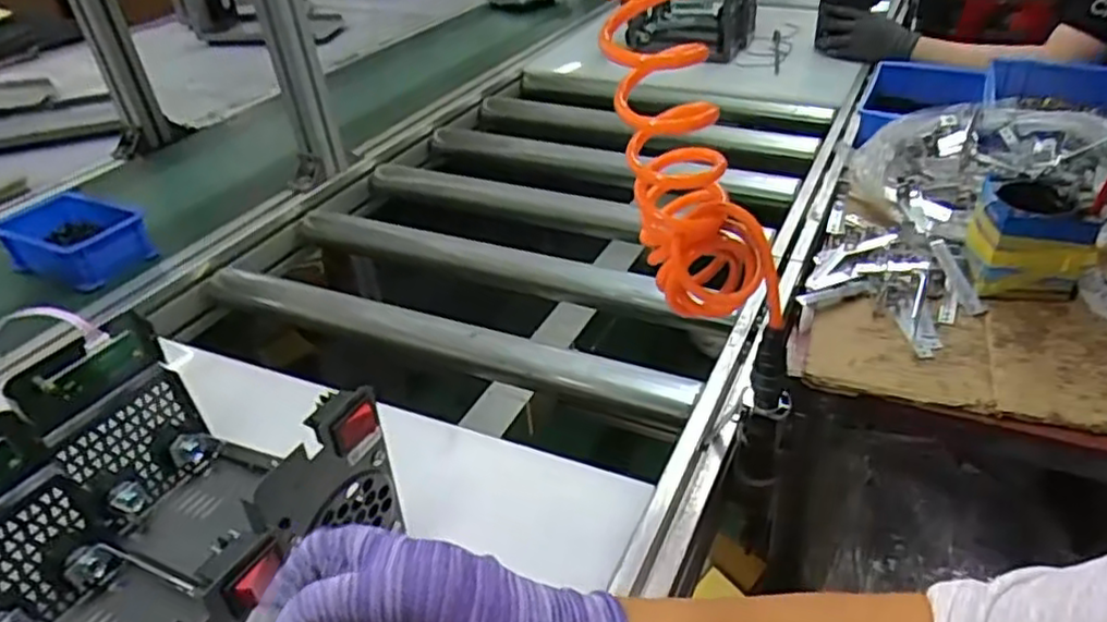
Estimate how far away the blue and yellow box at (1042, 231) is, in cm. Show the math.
Opposite edges: (966, 232), (1099, 232)
True size ≈ 14.6 cm
Size in pixels = 1099 - 966 = 133 px
Focal length ≈ 740 px
Distance = focal length * true size / size in pixels = 740 * 14.6 / 133 = 81.2 cm
